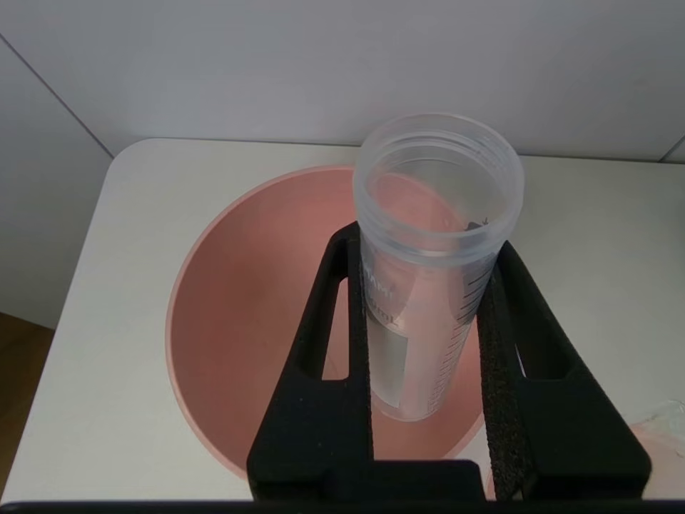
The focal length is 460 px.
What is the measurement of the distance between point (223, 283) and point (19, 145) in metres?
0.222

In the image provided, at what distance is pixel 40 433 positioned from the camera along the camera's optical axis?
0.272 metres

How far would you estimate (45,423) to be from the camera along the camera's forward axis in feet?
0.899

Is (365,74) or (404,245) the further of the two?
(365,74)

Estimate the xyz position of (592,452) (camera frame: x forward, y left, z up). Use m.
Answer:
(0.063, -0.036, -0.028)

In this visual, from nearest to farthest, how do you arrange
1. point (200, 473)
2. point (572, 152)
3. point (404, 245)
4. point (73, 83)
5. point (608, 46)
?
point (404, 245) → point (608, 46) → point (200, 473) → point (73, 83) → point (572, 152)

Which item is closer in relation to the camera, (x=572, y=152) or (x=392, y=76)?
(x=392, y=76)

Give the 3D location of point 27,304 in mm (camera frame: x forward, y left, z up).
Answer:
(766, 497, -75)

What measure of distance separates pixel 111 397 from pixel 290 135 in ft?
0.646

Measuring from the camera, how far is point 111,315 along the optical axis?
29.4 centimetres

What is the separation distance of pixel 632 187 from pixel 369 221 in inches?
11.22

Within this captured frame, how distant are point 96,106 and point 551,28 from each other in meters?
0.272

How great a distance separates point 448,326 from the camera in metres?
0.113

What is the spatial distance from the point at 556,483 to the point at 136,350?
27.2 cm

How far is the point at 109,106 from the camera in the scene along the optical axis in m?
0.301

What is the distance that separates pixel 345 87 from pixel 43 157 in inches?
9.59

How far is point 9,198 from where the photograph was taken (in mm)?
426

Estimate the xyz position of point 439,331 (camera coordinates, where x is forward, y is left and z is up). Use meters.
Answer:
(0.114, -0.025, -0.019)

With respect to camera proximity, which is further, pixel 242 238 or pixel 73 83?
pixel 73 83

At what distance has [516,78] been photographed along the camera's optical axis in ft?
0.825

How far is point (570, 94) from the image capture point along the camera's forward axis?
25.9 centimetres

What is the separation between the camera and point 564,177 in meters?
0.307

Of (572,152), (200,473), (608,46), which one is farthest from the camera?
(572,152)
